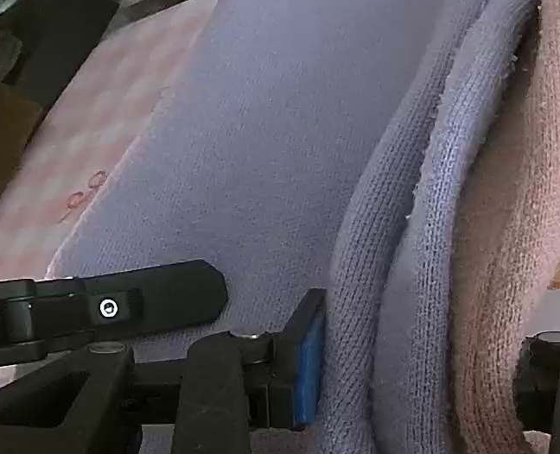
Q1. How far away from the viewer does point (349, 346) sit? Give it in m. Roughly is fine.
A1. It's roughly 0.11 m from the lens.

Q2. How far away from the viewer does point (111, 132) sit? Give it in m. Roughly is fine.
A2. It's roughly 0.53 m from the lens.

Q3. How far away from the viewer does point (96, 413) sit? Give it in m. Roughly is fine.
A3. It's roughly 0.08 m from the lens.

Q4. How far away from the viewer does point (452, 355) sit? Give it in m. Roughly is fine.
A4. It's roughly 0.10 m from the lens.

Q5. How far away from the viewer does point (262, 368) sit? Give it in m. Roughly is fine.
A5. It's roughly 0.10 m from the lens.

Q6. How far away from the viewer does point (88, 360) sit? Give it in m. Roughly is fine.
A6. It's roughly 0.09 m from the lens.

